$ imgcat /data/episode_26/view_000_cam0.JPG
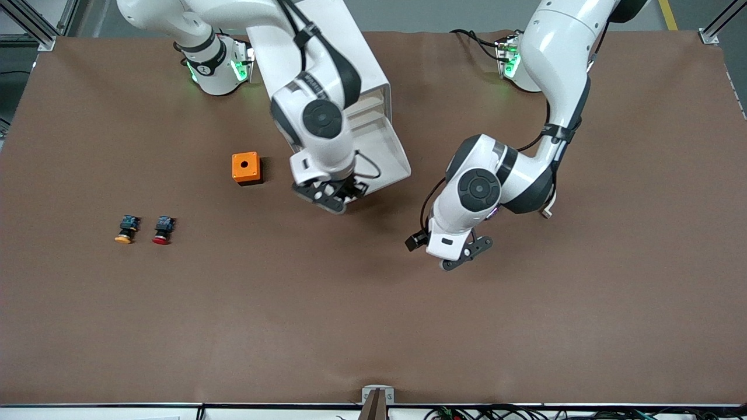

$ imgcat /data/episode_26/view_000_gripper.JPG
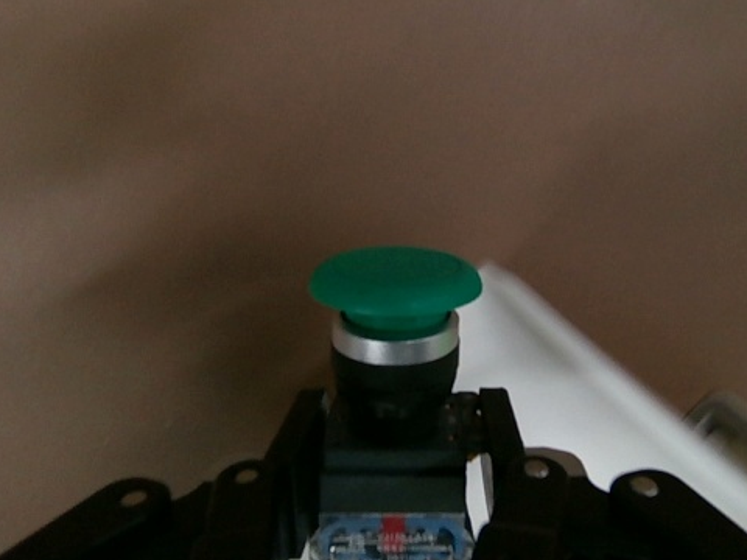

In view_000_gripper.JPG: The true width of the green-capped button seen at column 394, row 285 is 0.037 m.
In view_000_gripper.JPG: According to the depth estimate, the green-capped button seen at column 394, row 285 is 0.128 m from the camera.
